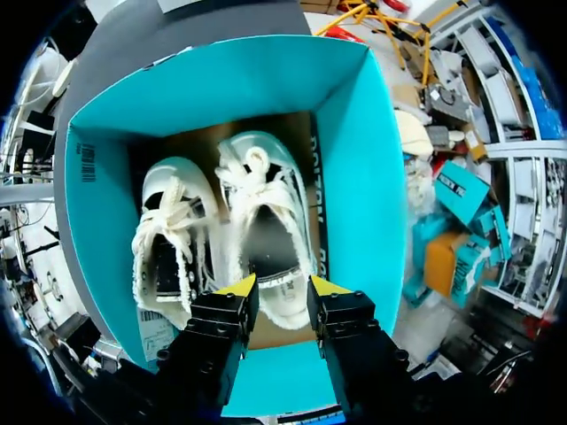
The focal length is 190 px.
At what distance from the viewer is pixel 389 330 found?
0.432 feet

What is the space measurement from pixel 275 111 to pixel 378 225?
0.18 metres

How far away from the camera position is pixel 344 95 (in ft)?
0.50

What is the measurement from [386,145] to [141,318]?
0.31 m

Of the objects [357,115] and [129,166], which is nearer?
[357,115]

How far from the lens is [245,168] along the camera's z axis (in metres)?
0.17

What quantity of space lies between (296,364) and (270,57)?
1.269ft

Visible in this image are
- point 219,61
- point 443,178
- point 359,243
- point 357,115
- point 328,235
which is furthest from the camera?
point 443,178

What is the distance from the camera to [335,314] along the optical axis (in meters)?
0.07

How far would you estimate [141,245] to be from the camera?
0.15 m

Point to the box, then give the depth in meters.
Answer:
[359,177], 0.160 meters

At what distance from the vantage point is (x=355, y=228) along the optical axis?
177 mm

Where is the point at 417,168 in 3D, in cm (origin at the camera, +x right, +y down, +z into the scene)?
(84.8, -26.7, 95.8)

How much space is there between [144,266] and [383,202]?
0.24 metres

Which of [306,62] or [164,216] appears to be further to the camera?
[164,216]

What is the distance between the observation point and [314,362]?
0.740 feet

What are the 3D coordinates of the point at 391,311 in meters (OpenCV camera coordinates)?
(0.095, 0.090, 0.130)

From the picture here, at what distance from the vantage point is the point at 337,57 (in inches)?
4.46
